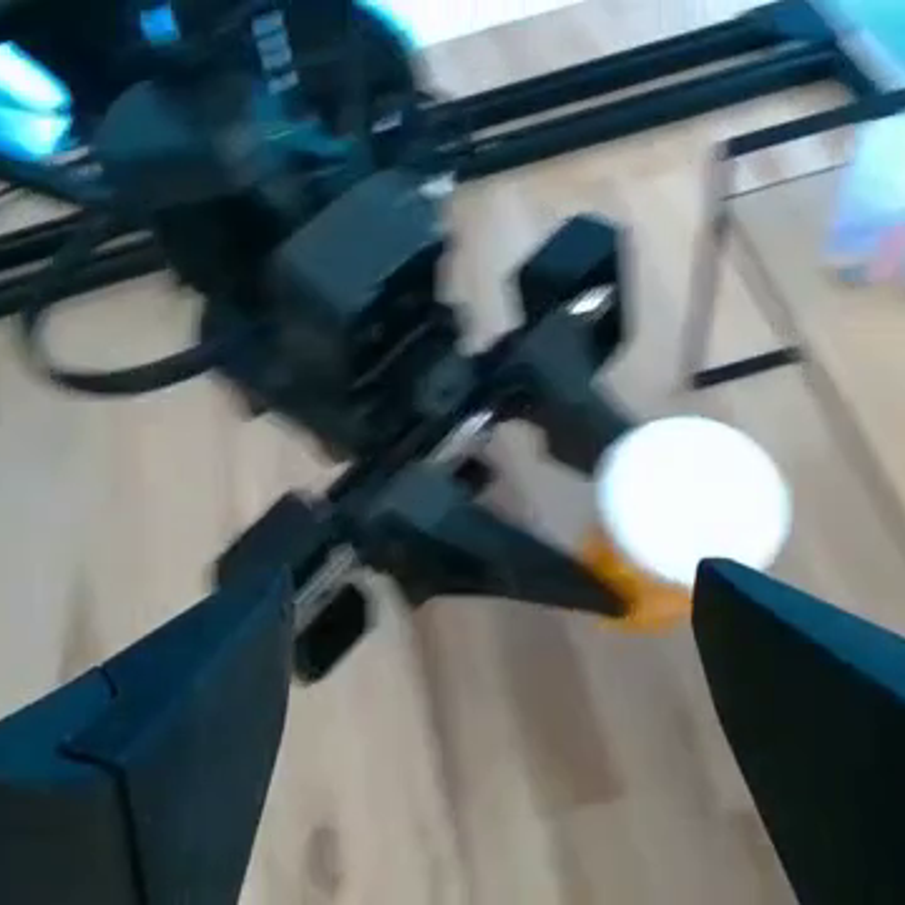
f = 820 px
> lateral delta fingertips to the white cap located at (695, 501)
Answer in a sentence.
Taken left-right from the claw, the white cap located at (695, 501) is located 60mm to the right.
